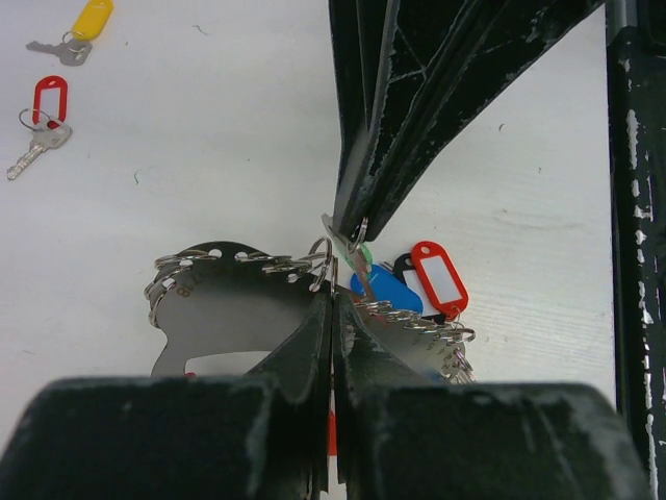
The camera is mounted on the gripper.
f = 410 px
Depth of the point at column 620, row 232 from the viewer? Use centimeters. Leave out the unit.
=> 24.6
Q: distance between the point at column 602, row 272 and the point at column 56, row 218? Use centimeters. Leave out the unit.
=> 34.2
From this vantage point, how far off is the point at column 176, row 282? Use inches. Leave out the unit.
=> 5.0
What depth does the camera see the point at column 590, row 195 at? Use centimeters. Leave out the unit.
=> 25.4
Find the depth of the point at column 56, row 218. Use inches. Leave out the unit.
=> 10.3
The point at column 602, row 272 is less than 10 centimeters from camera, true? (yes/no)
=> no
